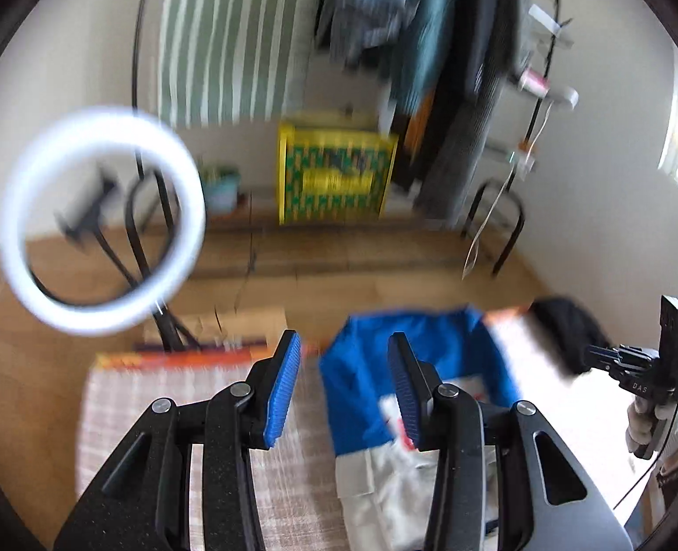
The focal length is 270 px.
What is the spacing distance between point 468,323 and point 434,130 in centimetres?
54.4

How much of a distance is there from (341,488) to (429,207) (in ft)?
2.28

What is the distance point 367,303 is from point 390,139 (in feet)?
1.71

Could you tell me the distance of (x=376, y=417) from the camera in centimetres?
27.2

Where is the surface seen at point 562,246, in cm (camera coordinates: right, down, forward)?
(112.3, -13.9, 100.4)

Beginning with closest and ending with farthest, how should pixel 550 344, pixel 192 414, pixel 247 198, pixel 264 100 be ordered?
pixel 192 414 → pixel 550 344 → pixel 264 100 → pixel 247 198

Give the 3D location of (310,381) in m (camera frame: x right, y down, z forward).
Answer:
(-0.036, 0.136, 0.326)

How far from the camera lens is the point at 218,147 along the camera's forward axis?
0.77 metres

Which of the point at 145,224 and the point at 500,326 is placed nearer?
the point at 500,326

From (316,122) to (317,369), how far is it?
0.62 m

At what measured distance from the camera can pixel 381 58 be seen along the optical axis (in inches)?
18.56

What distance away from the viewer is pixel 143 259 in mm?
606

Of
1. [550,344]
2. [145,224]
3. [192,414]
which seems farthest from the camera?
[145,224]

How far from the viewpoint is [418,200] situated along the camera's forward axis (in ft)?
2.48

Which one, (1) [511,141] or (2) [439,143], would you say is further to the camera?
(1) [511,141]

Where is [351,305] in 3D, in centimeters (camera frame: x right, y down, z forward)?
(4.1, 9.7, 87.9)

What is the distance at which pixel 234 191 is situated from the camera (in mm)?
698

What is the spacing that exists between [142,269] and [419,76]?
839mm

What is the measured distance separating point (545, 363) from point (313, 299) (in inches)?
26.87

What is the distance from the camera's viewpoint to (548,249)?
1098mm

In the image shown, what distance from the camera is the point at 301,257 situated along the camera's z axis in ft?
3.22

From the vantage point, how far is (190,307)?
0.74 m

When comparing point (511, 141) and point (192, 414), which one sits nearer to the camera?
point (192, 414)
